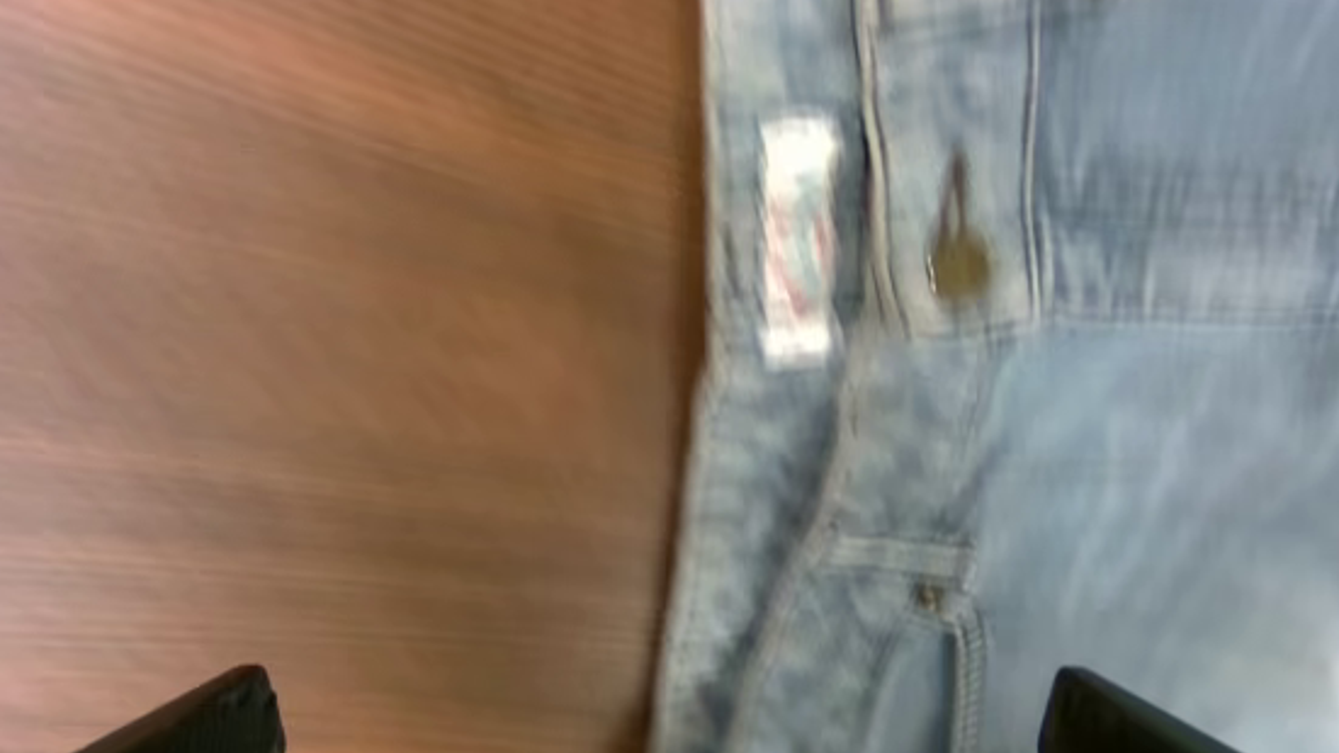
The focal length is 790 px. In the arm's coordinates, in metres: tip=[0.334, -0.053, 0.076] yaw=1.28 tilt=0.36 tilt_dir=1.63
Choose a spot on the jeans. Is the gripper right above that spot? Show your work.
Jeans: at (1094, 470)
Where the gripper would land: (529, 451)
Gap right in the image ≈ 0.172 m
Gap up in the image ≈ -0.027 m
Image right, in the arm's axes = (cos(yaw), sin(yaw)) = (cos(1.28), sin(1.28)) = (0.287, 0.958)
Image up, in the arm's axes = (-sin(yaw), cos(yaw)) = (-0.958, 0.287)
Move = gap right × image right + gap up × image up = 0.172 × (0.287, 0.958) + (-0.027) × (-0.958, 0.287) = (0.075, 0.157) m
Target = tip + move = (0.334, -0.053) + (0.075, 0.157) = (0.409, 0.104) m
Length of the move = √(0.075² + 0.157²) = 0.174 m
Lined up (within 0.02 m)? 0.174 ≥ 0.02, so no
